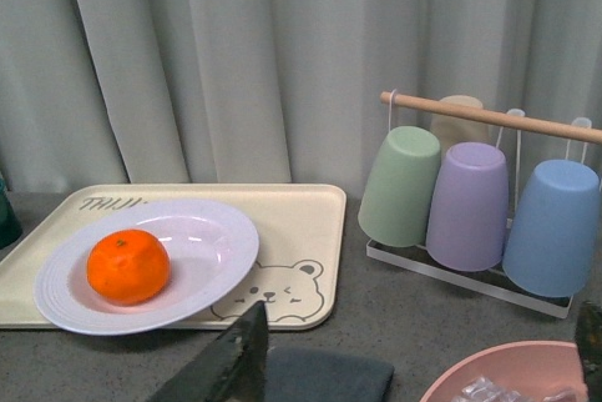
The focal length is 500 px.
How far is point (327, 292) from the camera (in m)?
0.52
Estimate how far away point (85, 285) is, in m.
0.51
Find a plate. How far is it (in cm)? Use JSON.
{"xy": [210, 239], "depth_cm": 59.2}
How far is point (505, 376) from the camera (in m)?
0.34
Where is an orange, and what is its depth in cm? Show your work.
Location: (129, 261)
Edges: (111, 234), (144, 300)
Span in the image = sqrt((144 - 111)^2 + (300 - 234)^2) = 74 px
True span ≈ 7.5 cm
Depth = focal length * true span / span in the image = 500 * 7.5 / 74 = 50.7 cm
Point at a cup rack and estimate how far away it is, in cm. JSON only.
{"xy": [491, 282], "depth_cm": 51.4}
